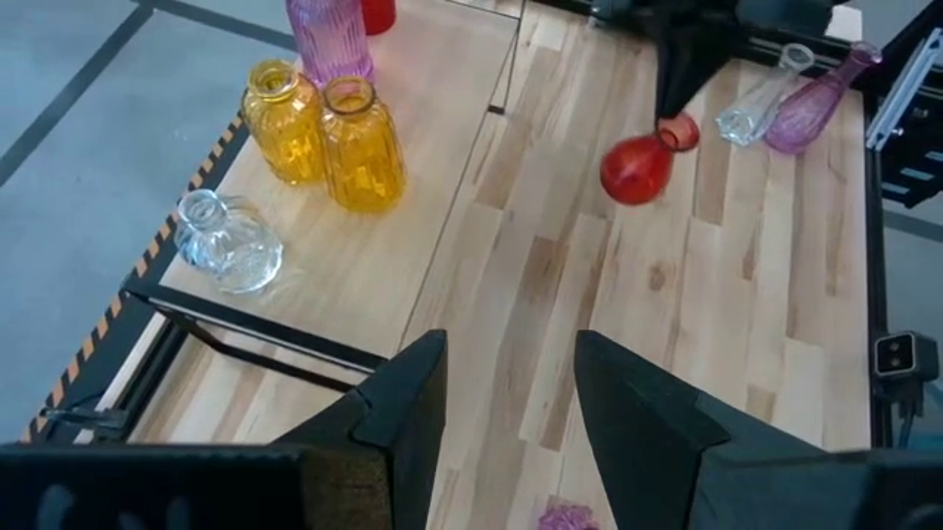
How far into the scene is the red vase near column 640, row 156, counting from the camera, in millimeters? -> About 449 mm
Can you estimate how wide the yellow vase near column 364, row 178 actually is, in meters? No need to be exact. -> About 0.05 m
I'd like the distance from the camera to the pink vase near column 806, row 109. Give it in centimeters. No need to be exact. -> About 61 cm
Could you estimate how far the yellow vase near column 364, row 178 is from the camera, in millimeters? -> About 372 mm
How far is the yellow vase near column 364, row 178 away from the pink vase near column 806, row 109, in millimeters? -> About 581 mm
